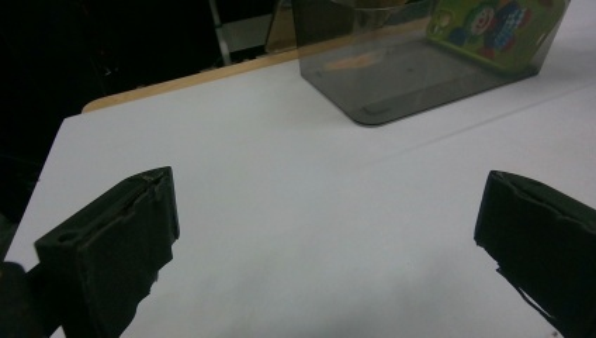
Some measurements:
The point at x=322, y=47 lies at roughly 29.7 centimetres from the camera.
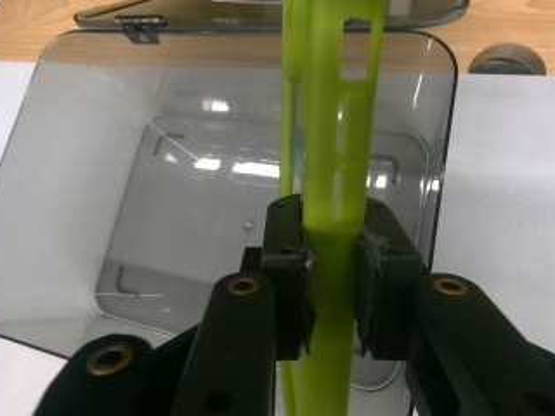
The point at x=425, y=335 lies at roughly 7.0 centimetres from the camera.
